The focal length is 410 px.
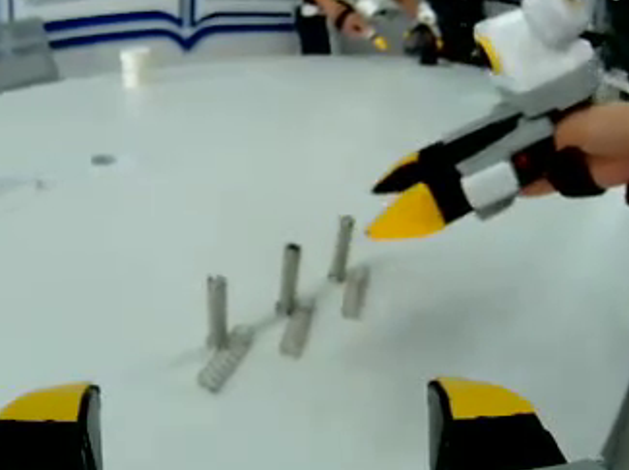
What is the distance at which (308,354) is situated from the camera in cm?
27.6

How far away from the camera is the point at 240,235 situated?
0.388 m

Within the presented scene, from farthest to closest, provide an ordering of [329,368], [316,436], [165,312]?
1. [165,312]
2. [329,368]
3. [316,436]

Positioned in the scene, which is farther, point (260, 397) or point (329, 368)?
point (329, 368)

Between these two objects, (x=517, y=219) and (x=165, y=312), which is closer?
(x=165, y=312)

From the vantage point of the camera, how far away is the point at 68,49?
168.1cm

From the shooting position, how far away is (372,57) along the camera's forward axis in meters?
1.486

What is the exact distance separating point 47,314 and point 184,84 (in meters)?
0.733

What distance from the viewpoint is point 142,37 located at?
75.70 inches

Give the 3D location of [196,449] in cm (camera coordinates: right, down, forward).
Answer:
(-6.2, 12.3, 20.3)

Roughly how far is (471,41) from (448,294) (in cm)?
226.6

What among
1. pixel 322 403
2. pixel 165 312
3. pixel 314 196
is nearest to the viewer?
pixel 322 403

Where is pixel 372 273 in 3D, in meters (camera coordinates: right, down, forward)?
(0.052, 0.034, 0.361)

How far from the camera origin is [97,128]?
1.925 feet

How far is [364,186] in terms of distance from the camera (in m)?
0.500

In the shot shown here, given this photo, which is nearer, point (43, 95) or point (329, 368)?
point (329, 368)

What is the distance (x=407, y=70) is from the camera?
1.304 meters

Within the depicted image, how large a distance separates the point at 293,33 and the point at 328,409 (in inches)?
108.54

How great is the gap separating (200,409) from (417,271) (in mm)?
226

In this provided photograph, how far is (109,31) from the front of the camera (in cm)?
177.9

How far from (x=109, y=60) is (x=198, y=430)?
2.216 meters

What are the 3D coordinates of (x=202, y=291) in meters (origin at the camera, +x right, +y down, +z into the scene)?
(-0.088, 0.046, 0.315)

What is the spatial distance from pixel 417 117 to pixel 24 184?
713 mm
